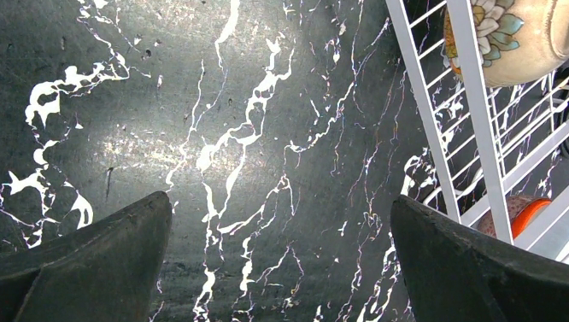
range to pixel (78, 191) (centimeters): 23.8
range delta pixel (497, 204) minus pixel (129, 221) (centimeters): 16.9
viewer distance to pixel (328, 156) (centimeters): 32.6
